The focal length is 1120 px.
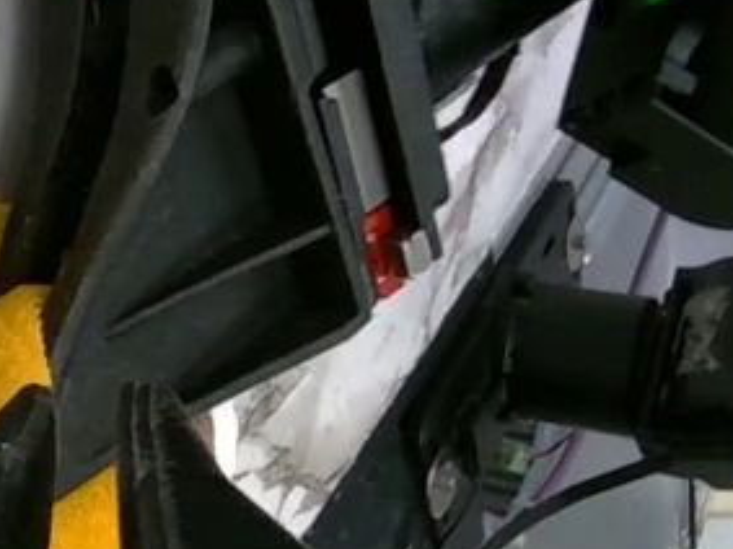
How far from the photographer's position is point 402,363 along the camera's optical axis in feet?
1.47

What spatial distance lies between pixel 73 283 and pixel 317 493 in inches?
8.40

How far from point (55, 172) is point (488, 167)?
31.6cm

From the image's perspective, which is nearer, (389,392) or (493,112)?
(389,392)

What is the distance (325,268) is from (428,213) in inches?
0.91

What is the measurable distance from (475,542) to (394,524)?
0.230 ft

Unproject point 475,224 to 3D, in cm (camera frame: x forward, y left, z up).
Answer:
(49.8, -4.4, 2.2)

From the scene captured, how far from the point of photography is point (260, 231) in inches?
8.66

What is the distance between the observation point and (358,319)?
228mm

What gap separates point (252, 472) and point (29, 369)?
170 mm

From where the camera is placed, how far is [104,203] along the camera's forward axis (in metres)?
0.20

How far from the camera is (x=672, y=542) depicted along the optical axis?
0.96m

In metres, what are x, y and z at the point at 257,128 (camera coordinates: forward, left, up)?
(0.213, 0.021, 0.028)

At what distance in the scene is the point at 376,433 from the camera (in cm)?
43.2

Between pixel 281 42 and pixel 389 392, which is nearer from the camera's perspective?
pixel 281 42

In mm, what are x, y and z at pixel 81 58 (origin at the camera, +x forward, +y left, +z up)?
(213, 56, 42)

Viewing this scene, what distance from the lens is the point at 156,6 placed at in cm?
19.6

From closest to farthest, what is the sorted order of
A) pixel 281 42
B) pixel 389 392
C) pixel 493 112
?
pixel 281 42, pixel 389 392, pixel 493 112

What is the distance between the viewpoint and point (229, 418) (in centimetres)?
33.3

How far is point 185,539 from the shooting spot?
90 millimetres

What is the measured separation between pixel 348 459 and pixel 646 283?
0.35 m

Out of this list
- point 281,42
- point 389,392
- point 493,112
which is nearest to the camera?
point 281,42
